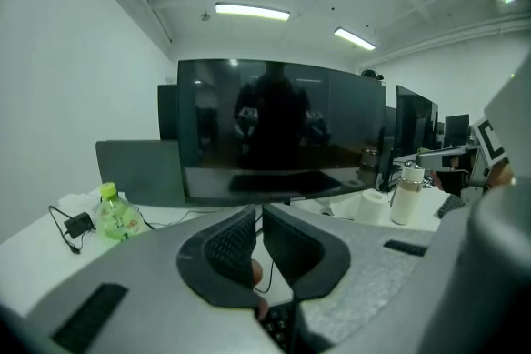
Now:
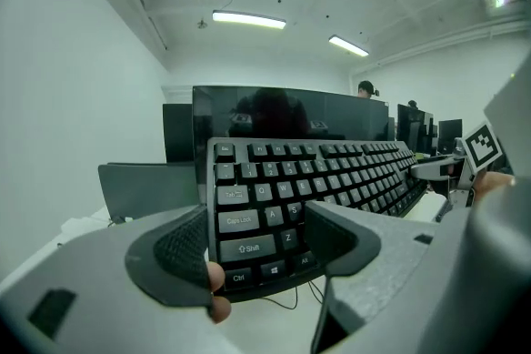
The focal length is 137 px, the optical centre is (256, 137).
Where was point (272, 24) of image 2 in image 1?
[276, 15]
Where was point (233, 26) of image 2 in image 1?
[237, 18]
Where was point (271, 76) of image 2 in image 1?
hidden
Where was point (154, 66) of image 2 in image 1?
[158, 58]
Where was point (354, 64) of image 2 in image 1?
[360, 57]
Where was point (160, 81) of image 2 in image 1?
[164, 72]
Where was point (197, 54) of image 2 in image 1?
[201, 46]
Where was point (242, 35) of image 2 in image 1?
[246, 27]
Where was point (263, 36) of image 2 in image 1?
[267, 28]
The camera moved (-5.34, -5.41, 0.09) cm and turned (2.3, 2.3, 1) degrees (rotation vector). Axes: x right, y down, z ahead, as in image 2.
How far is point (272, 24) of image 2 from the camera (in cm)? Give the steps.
In image 1: (276, 15)
Lens distortion: too large to triangulate
Depth ~ 186.5 cm
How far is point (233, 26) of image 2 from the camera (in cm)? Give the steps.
In image 1: (237, 18)
Lens distortion: too large to triangulate
Depth ~ 246.7 cm
